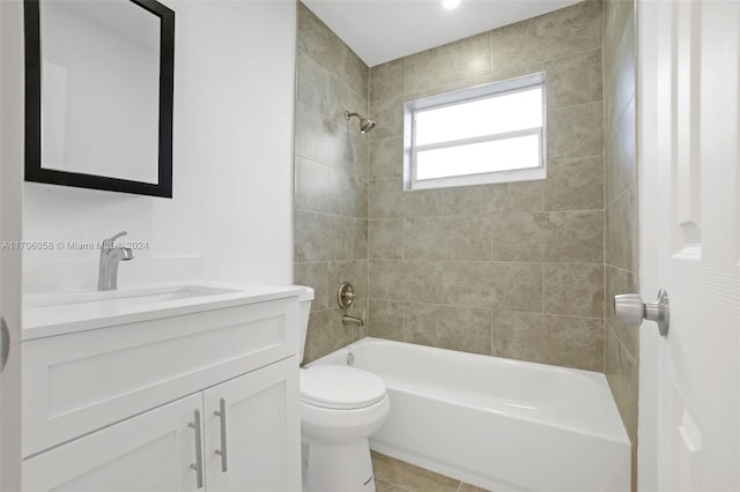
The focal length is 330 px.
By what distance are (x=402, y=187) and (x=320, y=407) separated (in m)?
1.62

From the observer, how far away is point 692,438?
43 centimetres

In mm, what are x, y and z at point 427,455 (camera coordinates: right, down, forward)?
(289, 1061, 1684)

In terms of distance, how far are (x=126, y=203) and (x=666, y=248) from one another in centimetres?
153

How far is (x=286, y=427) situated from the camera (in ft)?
3.61

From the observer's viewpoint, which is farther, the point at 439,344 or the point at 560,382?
the point at 439,344

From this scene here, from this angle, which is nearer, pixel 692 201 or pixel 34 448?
pixel 692 201

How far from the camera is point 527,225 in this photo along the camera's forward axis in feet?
6.82

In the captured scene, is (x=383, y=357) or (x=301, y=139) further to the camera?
(x=383, y=357)

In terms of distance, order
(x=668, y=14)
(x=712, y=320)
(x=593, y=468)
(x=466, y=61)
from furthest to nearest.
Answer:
(x=466, y=61)
(x=593, y=468)
(x=668, y=14)
(x=712, y=320)

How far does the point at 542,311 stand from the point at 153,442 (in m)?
2.01

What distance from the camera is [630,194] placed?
123cm

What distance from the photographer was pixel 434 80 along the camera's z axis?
2.38m

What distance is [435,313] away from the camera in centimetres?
235

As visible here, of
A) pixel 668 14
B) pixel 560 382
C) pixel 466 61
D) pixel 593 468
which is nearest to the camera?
pixel 668 14

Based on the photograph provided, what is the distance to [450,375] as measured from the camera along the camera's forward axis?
2223 millimetres

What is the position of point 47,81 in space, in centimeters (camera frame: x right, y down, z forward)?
(-93, -48, 97)

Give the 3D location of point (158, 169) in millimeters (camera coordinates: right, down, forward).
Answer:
(-777, -283, 1226)

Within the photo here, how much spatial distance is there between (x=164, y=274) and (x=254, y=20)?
53.8 inches

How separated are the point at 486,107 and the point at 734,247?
2.33 meters

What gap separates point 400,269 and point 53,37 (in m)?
2.06

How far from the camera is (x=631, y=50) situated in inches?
48.5

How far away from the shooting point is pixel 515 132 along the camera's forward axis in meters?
2.25
